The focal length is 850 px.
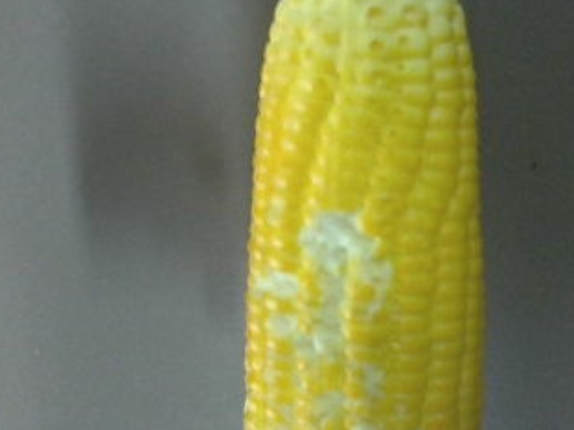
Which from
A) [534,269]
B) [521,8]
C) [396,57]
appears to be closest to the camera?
[396,57]

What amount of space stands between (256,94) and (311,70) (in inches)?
1.63

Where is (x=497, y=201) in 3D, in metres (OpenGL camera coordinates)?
(0.050, 0.003, -0.198)

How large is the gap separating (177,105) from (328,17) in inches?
2.17

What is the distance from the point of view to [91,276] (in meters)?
0.210

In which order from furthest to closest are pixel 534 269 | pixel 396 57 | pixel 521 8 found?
pixel 534 269 > pixel 521 8 > pixel 396 57

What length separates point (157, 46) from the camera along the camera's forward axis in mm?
191

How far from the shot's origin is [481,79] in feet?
0.619

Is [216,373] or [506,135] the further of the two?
[216,373]

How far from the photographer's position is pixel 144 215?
0.204 m

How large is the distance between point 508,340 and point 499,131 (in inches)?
2.12

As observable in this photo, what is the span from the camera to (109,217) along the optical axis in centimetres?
20.5

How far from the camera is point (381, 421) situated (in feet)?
0.539

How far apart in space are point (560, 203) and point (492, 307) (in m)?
0.031

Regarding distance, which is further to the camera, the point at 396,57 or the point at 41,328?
the point at 41,328

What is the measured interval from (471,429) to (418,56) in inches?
3.09

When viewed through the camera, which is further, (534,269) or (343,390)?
(534,269)

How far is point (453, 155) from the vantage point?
156mm

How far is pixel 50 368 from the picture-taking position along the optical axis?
0.219 metres

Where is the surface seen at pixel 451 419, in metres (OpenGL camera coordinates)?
(0.033, -0.041, -0.169)

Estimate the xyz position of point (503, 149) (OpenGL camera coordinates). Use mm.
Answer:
(50, 15, -194)

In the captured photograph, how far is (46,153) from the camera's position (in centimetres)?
20.1
